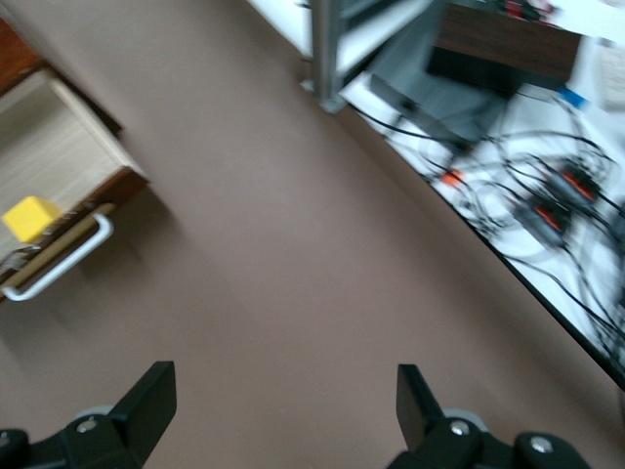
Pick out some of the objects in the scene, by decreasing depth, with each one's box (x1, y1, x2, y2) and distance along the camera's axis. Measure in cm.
black cable: [555, 99, 585, 151]; 64.2 cm
blue object: [559, 87, 587, 109]; 64.0 cm
black cable: [468, 181, 521, 234]; 63.0 cm
black power adapter: [545, 162, 601, 216]; 62.2 cm
black power adapter: [514, 194, 571, 248]; 61.8 cm
wooden drawer: [0, 68, 146, 301]; 57.7 cm
dark brown wooden box: [428, 4, 581, 93]; 55.8 cm
yellow block: [2, 196, 62, 243]; 51.1 cm

